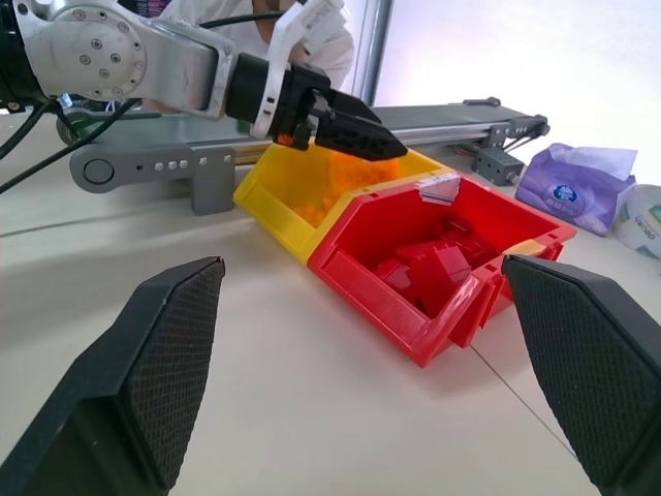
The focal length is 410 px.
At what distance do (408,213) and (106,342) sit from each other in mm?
313

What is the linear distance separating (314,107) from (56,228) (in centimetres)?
25.9

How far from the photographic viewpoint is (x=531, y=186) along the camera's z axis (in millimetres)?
543

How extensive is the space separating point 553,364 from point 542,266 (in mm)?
21

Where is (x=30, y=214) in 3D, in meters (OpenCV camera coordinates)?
(-0.275, -0.031, 0.376)

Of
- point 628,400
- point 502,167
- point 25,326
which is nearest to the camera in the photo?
point 628,400

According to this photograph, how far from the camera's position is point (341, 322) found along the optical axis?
30.9 cm

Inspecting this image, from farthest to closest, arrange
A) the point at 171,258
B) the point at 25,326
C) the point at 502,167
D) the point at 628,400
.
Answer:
the point at 502,167
the point at 171,258
the point at 25,326
the point at 628,400

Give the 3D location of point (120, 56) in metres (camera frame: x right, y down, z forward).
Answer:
(-0.128, -0.119, 0.252)

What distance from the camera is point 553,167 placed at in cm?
53.9

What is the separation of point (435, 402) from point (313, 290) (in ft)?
0.42

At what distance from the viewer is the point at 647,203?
0.48 meters

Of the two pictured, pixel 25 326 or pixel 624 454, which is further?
pixel 25 326

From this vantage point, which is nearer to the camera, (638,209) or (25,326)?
(25,326)

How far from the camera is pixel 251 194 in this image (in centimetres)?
38.5

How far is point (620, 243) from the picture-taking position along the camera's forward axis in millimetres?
498

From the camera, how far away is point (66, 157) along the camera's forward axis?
470 millimetres

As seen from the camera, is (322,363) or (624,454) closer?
(624,454)

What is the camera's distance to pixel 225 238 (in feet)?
1.26

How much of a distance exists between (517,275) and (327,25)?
26.3 cm

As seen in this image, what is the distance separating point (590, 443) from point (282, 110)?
0.28 metres

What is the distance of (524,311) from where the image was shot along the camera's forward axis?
9.3cm

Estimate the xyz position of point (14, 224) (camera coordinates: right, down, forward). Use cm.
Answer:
(-27.7, -2.0, 36.0)
